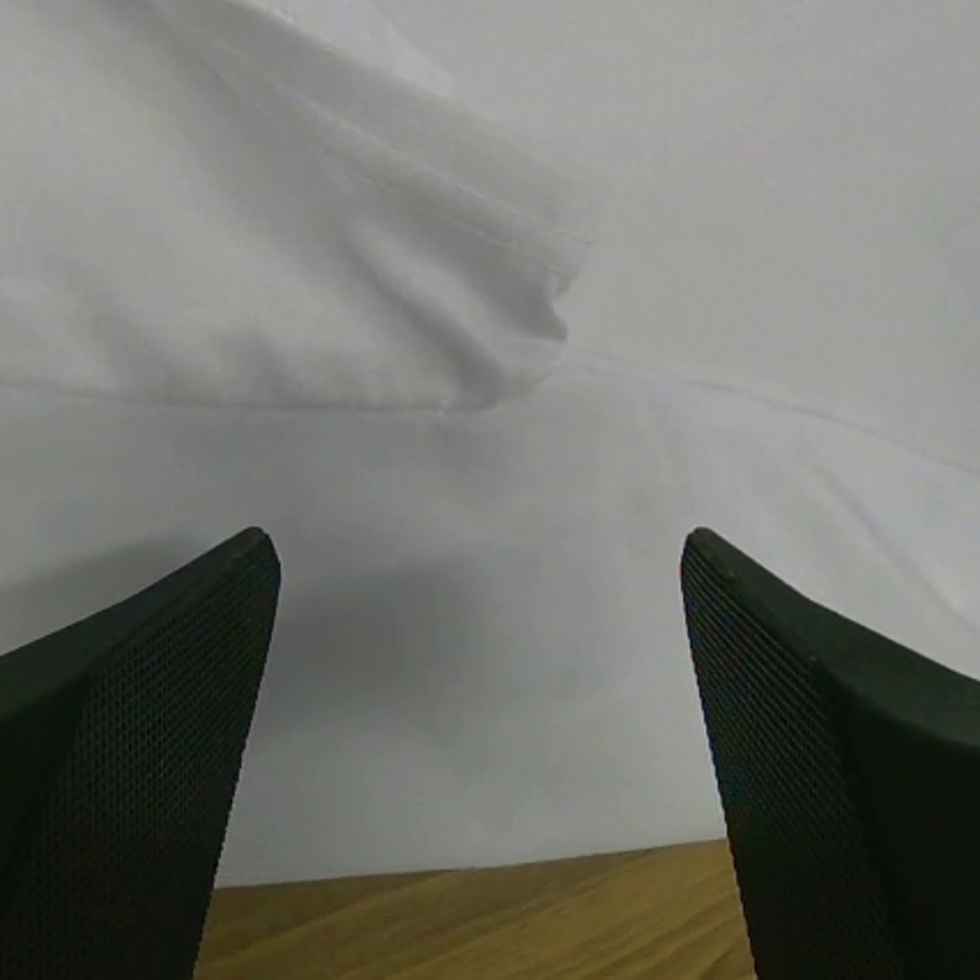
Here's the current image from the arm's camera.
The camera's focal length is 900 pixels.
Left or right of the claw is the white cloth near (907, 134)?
Right.
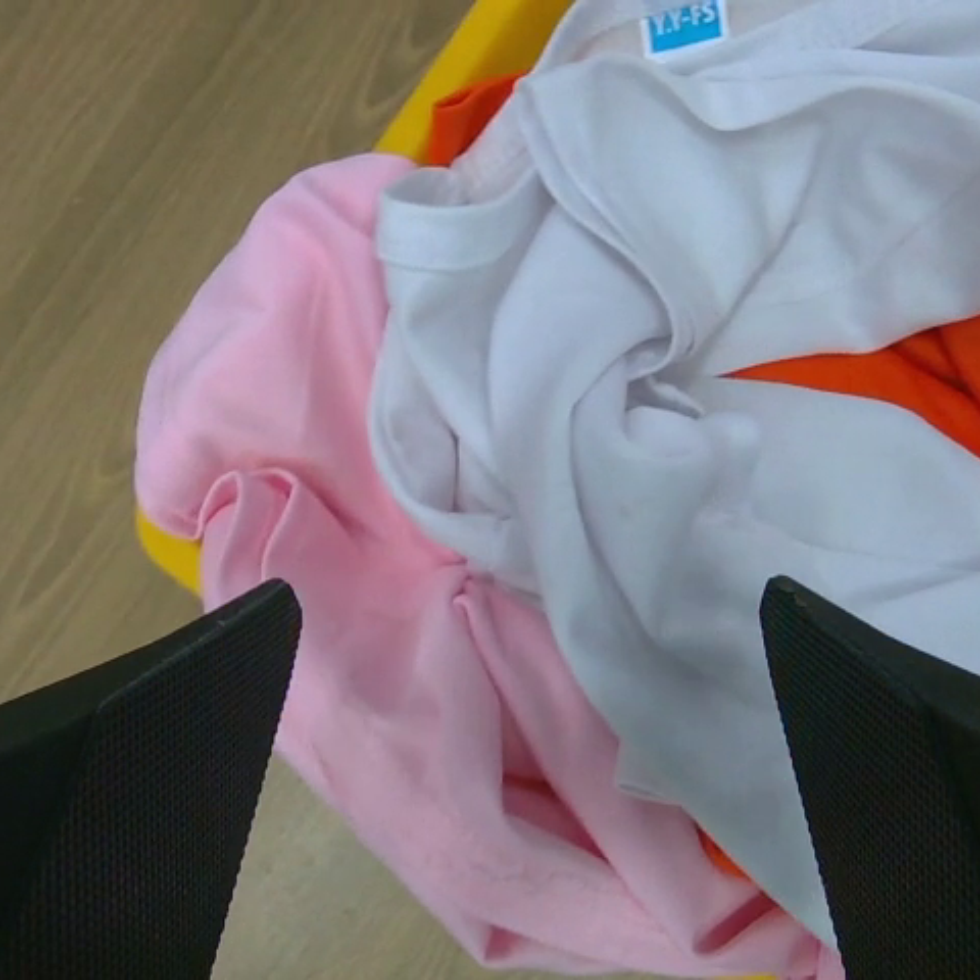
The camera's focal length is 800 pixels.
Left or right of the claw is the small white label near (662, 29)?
Right.
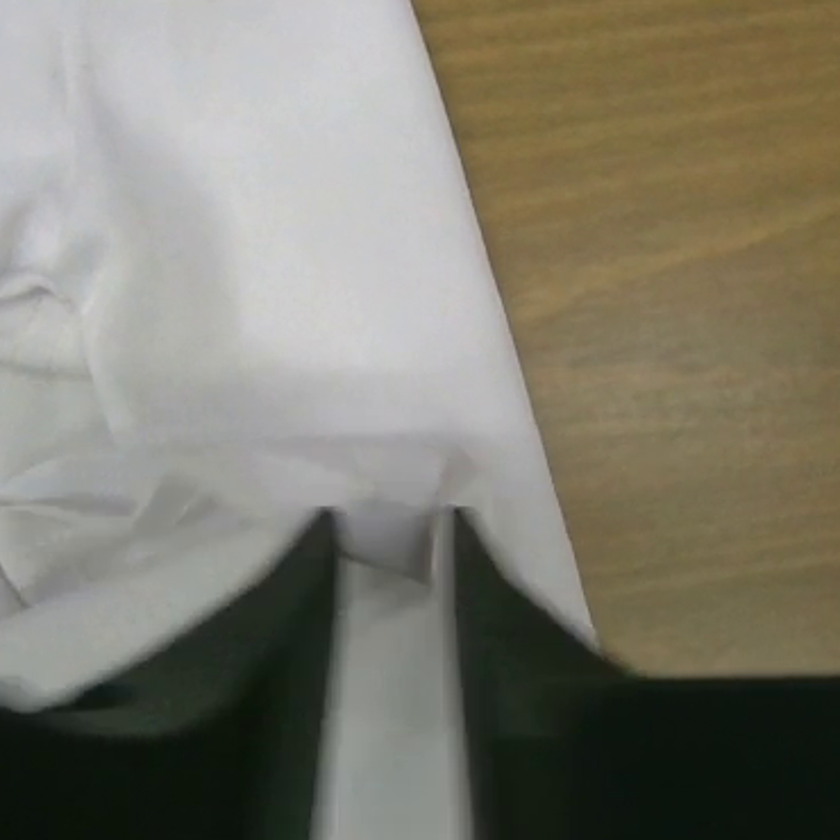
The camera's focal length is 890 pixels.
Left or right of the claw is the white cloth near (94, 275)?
Left.
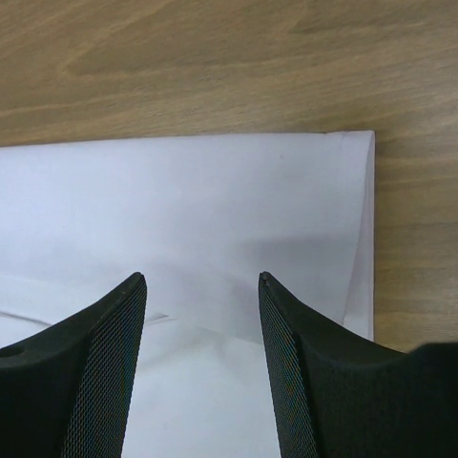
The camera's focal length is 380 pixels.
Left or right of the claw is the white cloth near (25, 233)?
Left.
